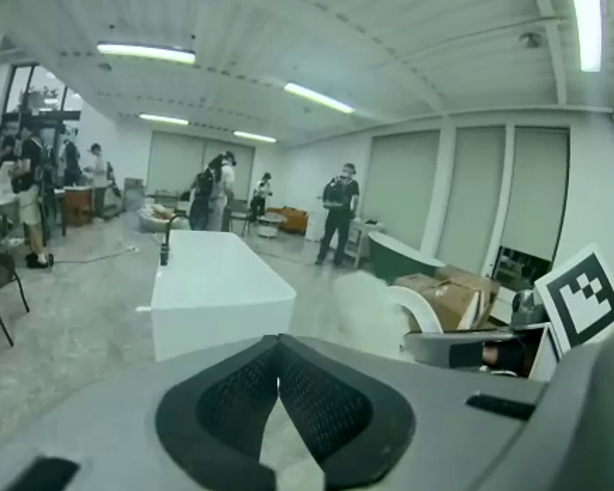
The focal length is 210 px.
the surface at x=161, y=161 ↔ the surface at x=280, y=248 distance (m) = 4.24
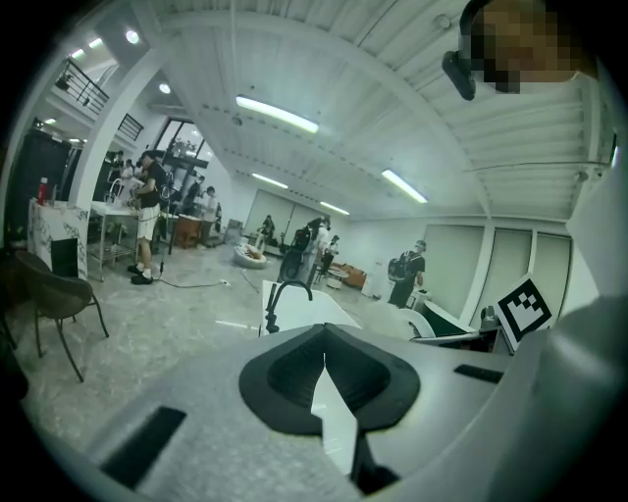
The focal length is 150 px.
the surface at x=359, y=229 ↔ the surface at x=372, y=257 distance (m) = 1.45
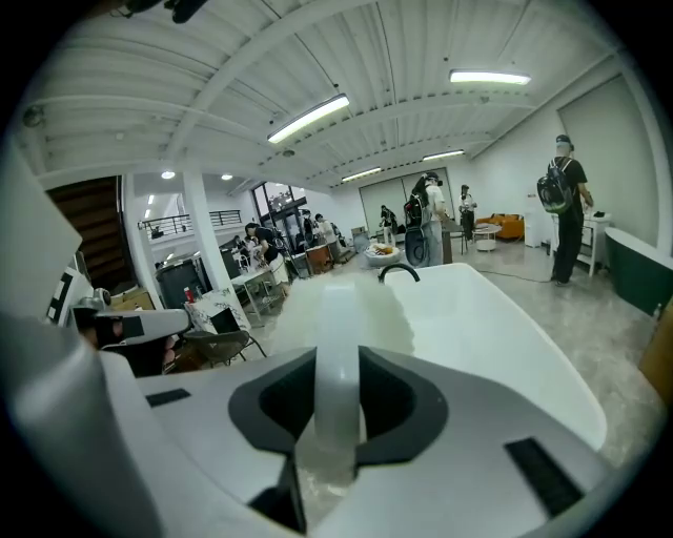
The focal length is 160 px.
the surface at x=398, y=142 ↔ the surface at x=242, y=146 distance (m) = 3.32
